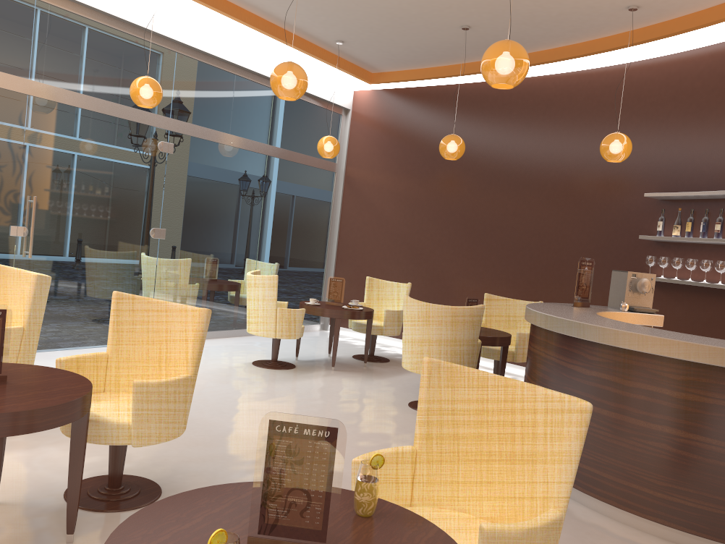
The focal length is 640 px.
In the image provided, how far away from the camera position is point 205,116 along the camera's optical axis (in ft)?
25.7

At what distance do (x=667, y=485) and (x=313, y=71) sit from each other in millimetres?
7417

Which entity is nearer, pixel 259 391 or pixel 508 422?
pixel 508 422

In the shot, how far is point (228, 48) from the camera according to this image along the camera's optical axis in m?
7.90

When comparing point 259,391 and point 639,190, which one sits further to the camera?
point 639,190

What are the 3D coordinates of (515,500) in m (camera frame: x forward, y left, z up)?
(2.30, -0.55, -0.82)

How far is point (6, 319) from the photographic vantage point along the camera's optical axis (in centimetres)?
272

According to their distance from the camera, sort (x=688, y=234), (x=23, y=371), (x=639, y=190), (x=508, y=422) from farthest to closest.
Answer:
(x=639, y=190) → (x=688, y=234) → (x=23, y=371) → (x=508, y=422)

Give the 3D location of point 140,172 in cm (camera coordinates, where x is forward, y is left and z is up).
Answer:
(718, 249, 111)

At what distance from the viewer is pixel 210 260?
8.17 m

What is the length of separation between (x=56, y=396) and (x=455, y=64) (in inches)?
292

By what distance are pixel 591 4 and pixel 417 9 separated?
177 cm

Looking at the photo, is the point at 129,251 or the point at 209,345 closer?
the point at 129,251

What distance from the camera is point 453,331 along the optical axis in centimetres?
550

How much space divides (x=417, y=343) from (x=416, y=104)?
192 inches

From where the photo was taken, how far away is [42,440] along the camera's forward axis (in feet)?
13.1

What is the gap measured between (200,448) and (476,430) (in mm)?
2343

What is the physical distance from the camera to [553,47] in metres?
7.65

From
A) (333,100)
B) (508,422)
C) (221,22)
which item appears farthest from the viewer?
(333,100)

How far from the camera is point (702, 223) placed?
623cm

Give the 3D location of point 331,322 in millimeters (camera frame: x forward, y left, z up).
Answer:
(7893, 378, -619)

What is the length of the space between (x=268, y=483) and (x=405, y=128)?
27.6ft

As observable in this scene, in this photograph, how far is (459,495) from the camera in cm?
244
